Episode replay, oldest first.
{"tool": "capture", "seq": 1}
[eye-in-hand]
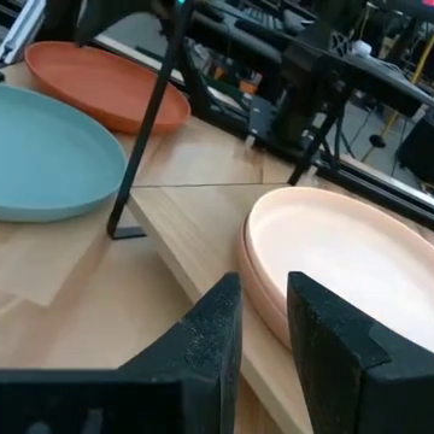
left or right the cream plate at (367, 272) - Right
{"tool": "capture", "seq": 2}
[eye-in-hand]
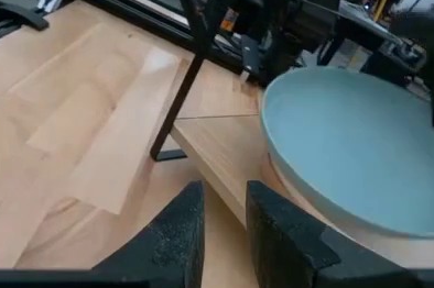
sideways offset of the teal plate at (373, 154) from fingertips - 14.9cm right
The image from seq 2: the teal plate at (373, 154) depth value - 31.5cm
